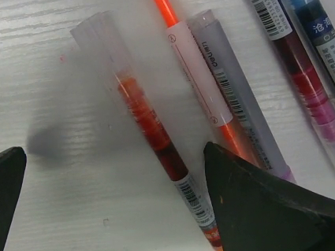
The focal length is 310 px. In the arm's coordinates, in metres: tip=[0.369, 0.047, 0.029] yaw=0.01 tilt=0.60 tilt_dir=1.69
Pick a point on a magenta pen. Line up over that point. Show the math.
Magenta pen: at (277, 24)
Spot straight below the gripper: (113, 151)
Gap right in the picture: about 0.067 m
Gap up in the picture: about 0.058 m
Picture right, in the arm's axes = (cos(yaw), sin(yaw)) = (cos(0.01), sin(0.01)) = (1.000, 0.010)
Picture up, in the arm's axes = (-sin(yaw), cos(yaw)) = (-0.010, 1.000)
Move = gap right * picture right + gap up * picture up = 0.067 * (1.000, 0.010) + 0.058 * (-0.010, 1.000) = (0.066, 0.059) m
New position = tip + move = (0.369, 0.047) + (0.066, 0.059) = (0.435, 0.106) m
Length of the move = sqrt(0.066^2 + 0.059^2) = 0.089 m
Lined up before the move (within 0.02 m)? 0.089 >= 0.02, so no
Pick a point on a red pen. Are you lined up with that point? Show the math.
Red pen: at (146, 122)
Spot straight below the gripper: (113, 151)
Gap right in the picture: about 0.016 m
Gap up in the picture: about 0.018 m
Picture right, in the arm's axes = (cos(yaw), sin(yaw)) = (cos(0.01), sin(0.01)) = (1.000, 0.010)
Picture up, in the arm's axes = (-sin(yaw), cos(yaw)) = (-0.010, 1.000)
Move = gap right * picture right + gap up * picture up = 0.016 * (1.000, 0.010) + 0.018 * (-0.010, 1.000) = (0.016, 0.018) m
New position = tip + move = (0.369, 0.047) + (0.016, 0.018) = (0.385, 0.065) m
Length of the move = sqrt(0.016^2 + 0.018^2) = 0.024 m
Lined up (within 0.02 m)? 0.024 >= 0.02, so no
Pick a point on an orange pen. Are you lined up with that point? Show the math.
Orange pen: at (174, 16)
Spot straight below the gripper: (113, 151)
Gap right in the picture: about 0.028 m
Gap up in the picture: about 0.062 m
Picture right, in the arm's axes = (cos(yaw), sin(yaw)) = (cos(0.01), sin(0.01)) = (1.000, 0.010)
Picture up, in the arm's axes = (-sin(yaw), cos(yaw)) = (-0.010, 1.000)
Move = gap right * picture right + gap up * picture up = 0.028 * (1.000, 0.010) + 0.062 * (-0.010, 1.000) = (0.027, 0.062) m
New position = tip + move = (0.369, 0.047) + (0.027, 0.062) = (0.396, 0.109) m
Length of the move = sqrt(0.027^2 + 0.062^2) = 0.068 m
Lined up (within 0.02 m)? 0.068 >= 0.02, so no
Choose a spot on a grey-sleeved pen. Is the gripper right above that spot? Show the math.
Grey-sleeved pen: at (241, 106)
Spot straight below the gripper: (113, 151)
Gap right in the picture: about 0.057 m
Gap up in the picture: about 0.024 m
Picture right, in the arm's axes = (cos(yaw), sin(yaw)) = (cos(0.01), sin(0.01)) = (1.000, 0.010)
Picture up, in the arm's axes = (-sin(yaw), cos(yaw)) = (-0.010, 1.000)
Move = gap right * picture right + gap up * picture up = 0.057 * (1.000, 0.010) + 0.024 * (-0.010, 1.000) = (0.057, 0.025) m
New position = tip + move = (0.369, 0.047) + (0.057, 0.025) = (0.426, 0.072) m
Length of the move = sqrt(0.057^2 + 0.025^2) = 0.062 m
Lined up (within 0.02 m)? 0.062 >= 0.02, so no
